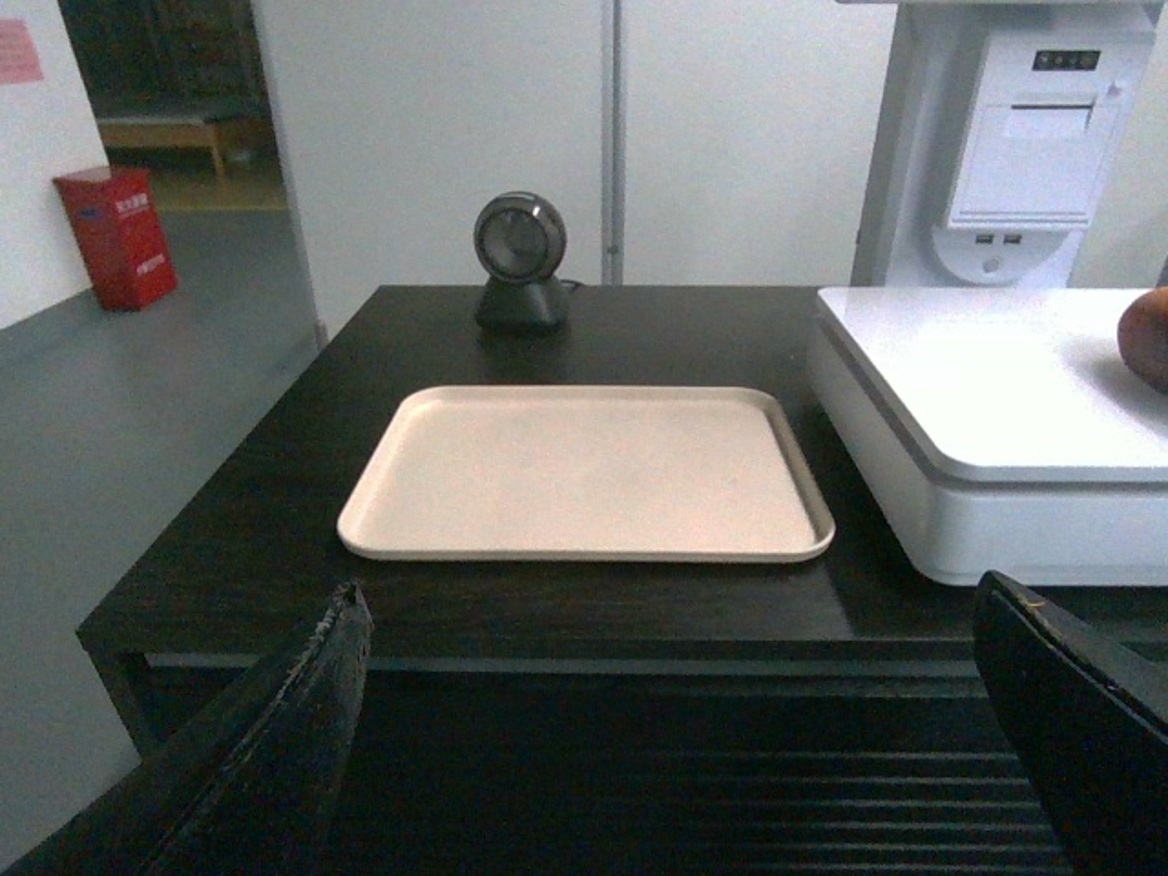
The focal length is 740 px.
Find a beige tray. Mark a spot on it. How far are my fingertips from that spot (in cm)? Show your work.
Where the fingertips would meet: pixel (667, 620), depth ~ 10.0 cm
Beige tray: pixel (480, 473), depth ~ 51.0 cm
Ahead = object depth - fingertip depth = 51.0 - 10.0 = 41.0 cm
Right of the fingertips ~ -9.4 cm
Down from the fingertips ~ -0.9 cm
Total distance = sqrt(ahead**2 + right**2 + down**2) = sqrt(41.0**2 + (-9.4)**2 + (-0.9)**2) = 42.1 cm
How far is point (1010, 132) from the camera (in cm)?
57.0
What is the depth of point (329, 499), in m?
0.48
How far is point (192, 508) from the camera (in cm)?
47.4
